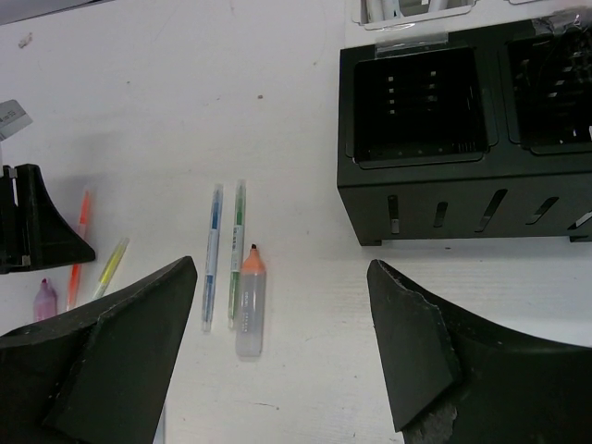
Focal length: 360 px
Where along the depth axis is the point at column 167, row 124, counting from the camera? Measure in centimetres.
about 45.1 cm
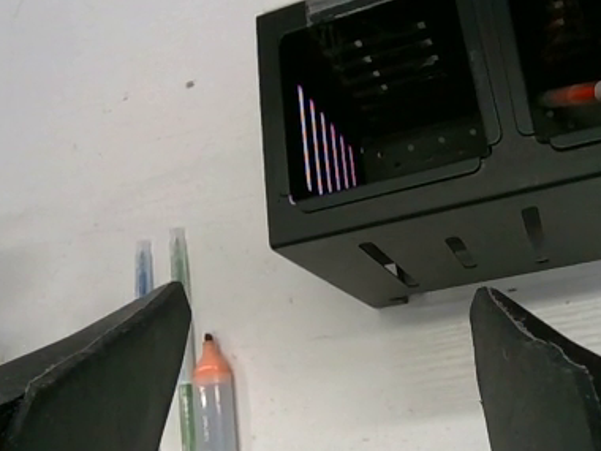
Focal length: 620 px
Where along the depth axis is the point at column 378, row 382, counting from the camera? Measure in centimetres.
about 33.3 cm
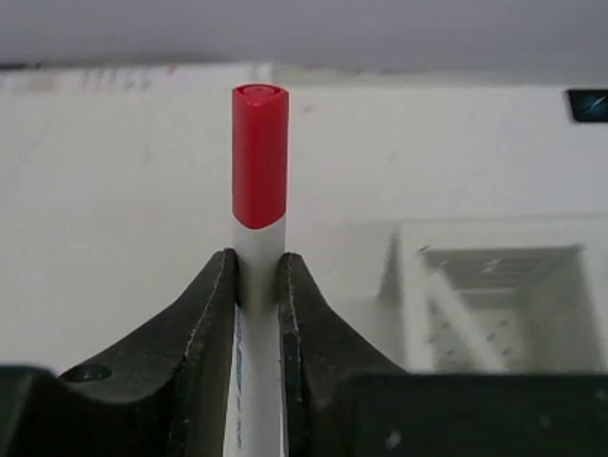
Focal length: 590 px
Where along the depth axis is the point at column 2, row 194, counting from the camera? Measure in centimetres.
about 45.3 cm
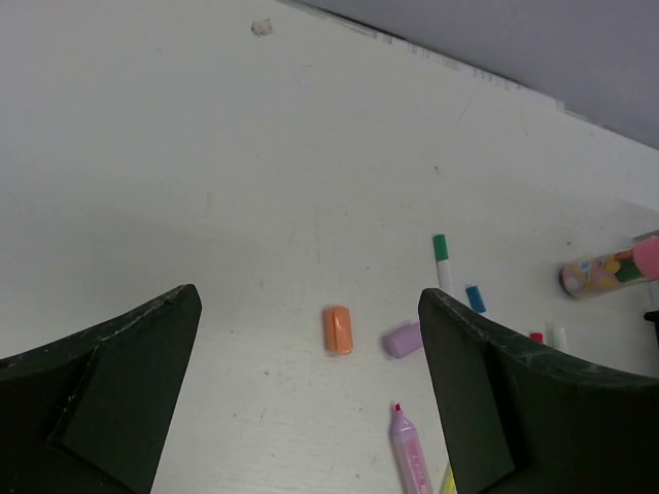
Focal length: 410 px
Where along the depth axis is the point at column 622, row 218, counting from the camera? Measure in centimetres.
about 57.2 cm
